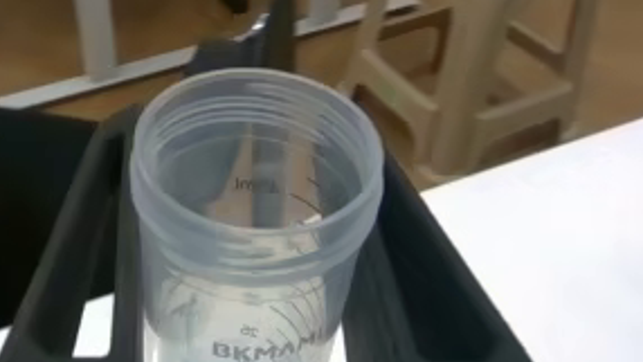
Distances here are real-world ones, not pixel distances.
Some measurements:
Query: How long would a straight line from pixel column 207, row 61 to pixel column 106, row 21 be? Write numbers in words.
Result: Ninety-eight centimetres.
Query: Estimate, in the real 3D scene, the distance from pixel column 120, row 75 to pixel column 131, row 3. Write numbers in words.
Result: Thirty-nine centimetres.
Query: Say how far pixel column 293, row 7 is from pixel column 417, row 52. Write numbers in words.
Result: One hundred fifteen centimetres.
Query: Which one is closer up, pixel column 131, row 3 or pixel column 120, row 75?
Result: Pixel column 120, row 75.
